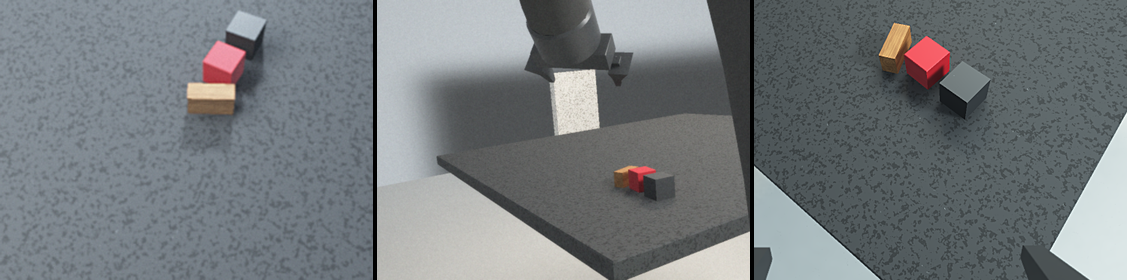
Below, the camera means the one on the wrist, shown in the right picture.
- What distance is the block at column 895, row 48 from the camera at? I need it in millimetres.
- 373 mm.
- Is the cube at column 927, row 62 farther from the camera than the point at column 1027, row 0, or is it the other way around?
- The point at column 1027, row 0.
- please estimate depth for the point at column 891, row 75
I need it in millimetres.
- 394 mm.
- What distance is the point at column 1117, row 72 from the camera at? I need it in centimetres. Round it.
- 39 cm.
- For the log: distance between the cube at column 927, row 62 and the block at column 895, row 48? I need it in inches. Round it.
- 2 in.
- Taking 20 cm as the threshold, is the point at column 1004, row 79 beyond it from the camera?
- Yes.
